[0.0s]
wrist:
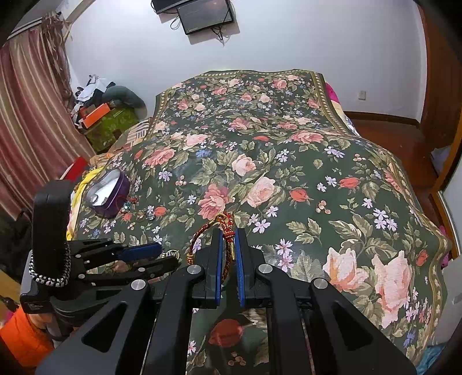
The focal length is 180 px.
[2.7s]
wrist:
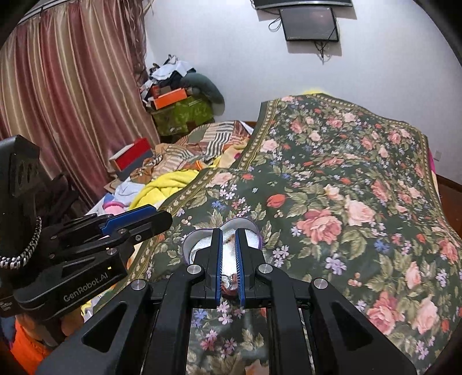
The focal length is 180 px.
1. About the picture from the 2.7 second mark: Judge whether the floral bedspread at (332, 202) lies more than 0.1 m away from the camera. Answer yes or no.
yes
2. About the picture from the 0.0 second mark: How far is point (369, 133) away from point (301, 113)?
1.168 m
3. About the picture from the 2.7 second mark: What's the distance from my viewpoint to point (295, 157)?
0.487 m
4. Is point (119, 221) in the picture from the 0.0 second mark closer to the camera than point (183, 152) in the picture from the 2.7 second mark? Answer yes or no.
yes
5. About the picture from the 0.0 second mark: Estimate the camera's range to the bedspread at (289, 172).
0.189 m
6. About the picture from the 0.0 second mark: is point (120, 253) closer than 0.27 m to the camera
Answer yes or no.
yes
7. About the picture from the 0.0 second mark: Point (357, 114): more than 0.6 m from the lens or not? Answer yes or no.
yes
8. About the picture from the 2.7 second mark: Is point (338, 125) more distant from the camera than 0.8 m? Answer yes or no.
no
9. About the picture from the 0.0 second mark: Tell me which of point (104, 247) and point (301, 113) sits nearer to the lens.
point (104, 247)
